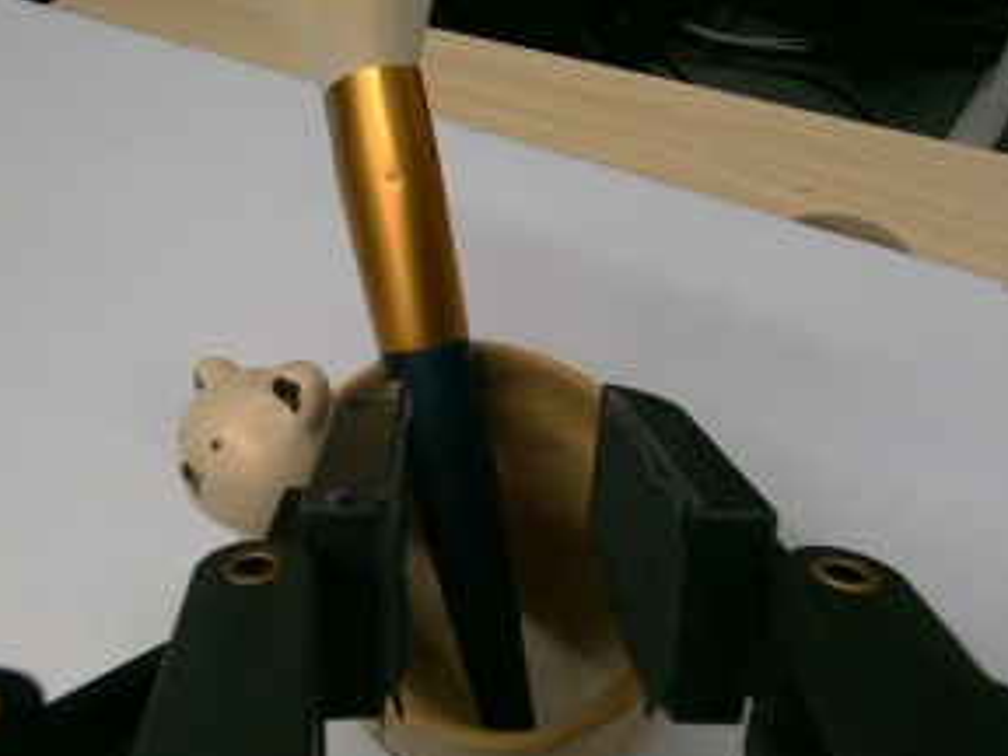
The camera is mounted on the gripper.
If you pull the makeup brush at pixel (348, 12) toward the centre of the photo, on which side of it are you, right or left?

Right.

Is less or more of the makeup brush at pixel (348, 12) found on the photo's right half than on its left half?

Less.

